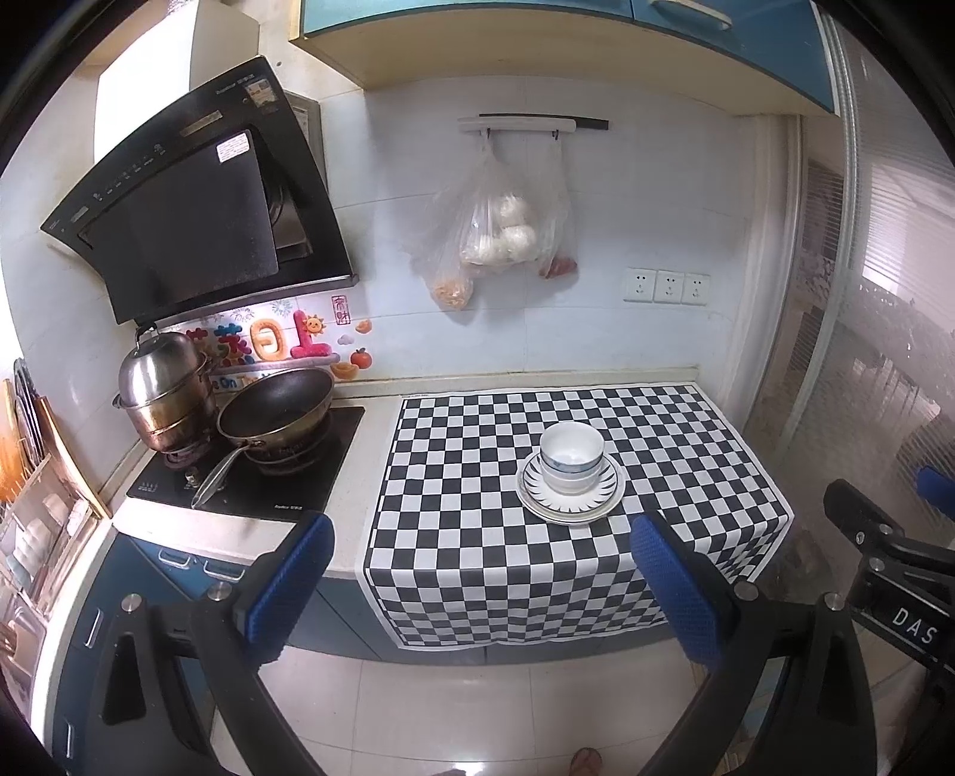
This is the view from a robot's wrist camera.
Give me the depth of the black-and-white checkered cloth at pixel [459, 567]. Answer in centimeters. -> 60.8 cm.
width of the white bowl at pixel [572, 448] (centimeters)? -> 12.3 cm.
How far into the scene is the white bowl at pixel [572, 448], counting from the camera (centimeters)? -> 68.7 cm.
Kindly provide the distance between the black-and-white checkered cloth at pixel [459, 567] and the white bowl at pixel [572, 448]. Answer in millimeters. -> 306 mm.
